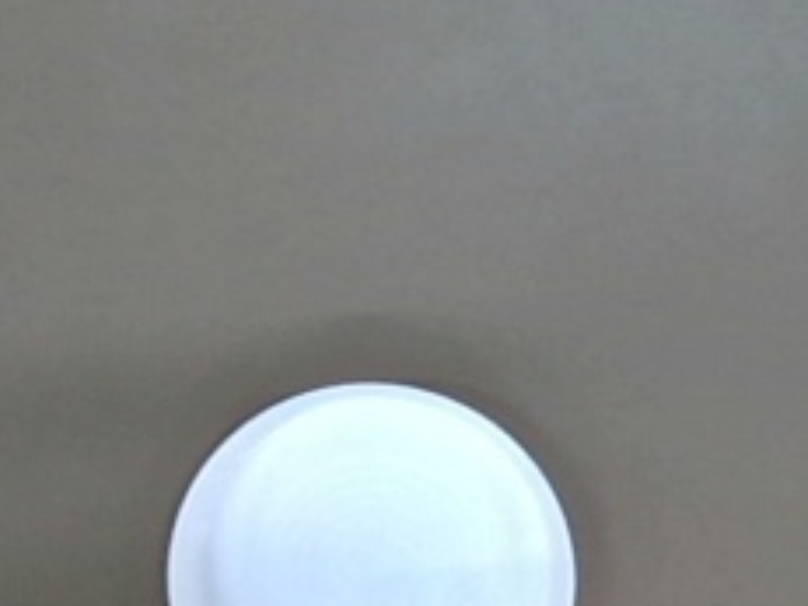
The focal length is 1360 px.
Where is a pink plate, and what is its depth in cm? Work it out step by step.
Position in the image: (348, 537)
Edges: (166, 579), (575, 579)
Span in the image = 575 - 166 = 409 px
Real span ≈ 18.7 cm
Distance from the camera = focal length · real span / span in the image = 1360 · 18.7 / 409 = 62.2 cm
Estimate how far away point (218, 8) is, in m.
0.589
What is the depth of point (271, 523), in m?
0.622
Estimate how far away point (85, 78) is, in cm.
59.3
